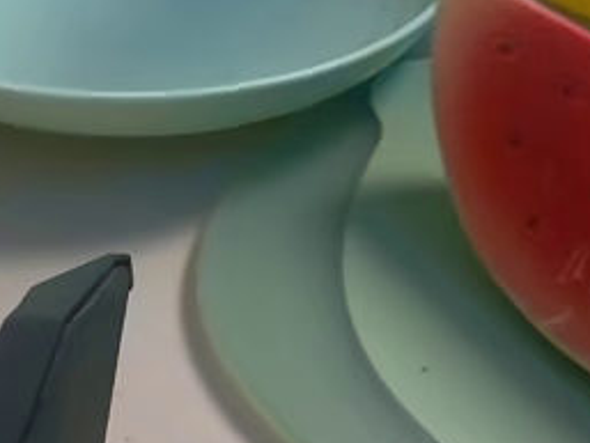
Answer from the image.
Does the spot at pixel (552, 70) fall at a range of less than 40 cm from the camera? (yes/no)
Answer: yes
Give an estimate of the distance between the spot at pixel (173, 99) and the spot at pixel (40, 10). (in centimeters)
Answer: 8.9 cm
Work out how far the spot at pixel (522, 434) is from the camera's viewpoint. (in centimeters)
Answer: 17.0 cm
